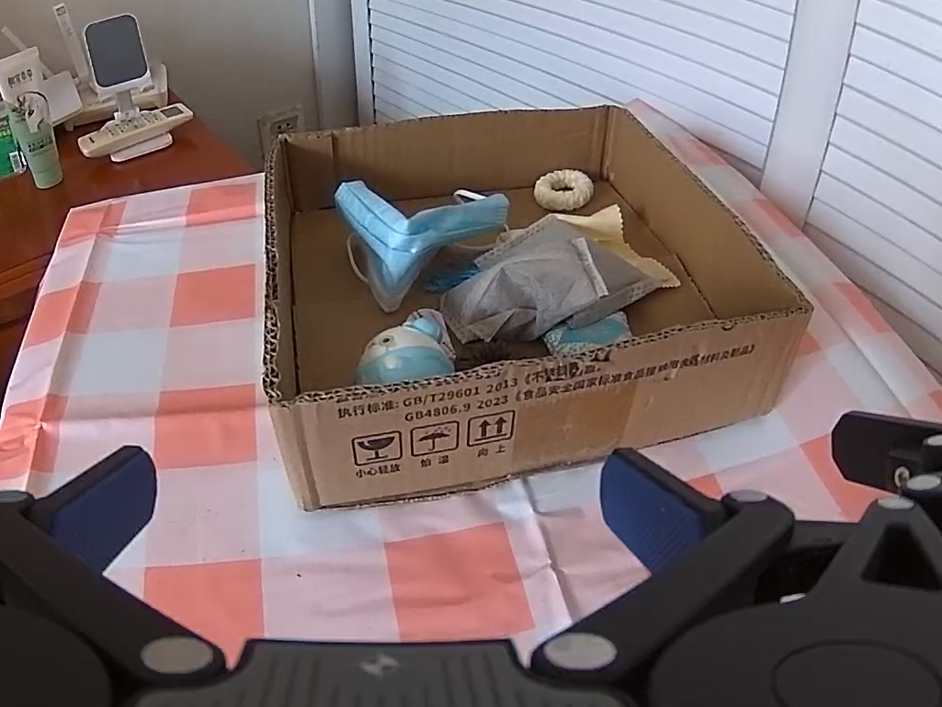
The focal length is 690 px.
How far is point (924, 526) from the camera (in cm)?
6.8
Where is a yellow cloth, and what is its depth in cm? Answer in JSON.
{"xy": [640, 263], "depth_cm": 38.8}
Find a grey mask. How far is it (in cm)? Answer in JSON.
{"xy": [534, 295], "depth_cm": 33.6}
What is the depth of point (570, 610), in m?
0.25
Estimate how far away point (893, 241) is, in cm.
41.3
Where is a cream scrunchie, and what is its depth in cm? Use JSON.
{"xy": [563, 189], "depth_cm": 48.4}
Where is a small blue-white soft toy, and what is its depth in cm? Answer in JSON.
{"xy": [405, 355], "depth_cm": 29.6}
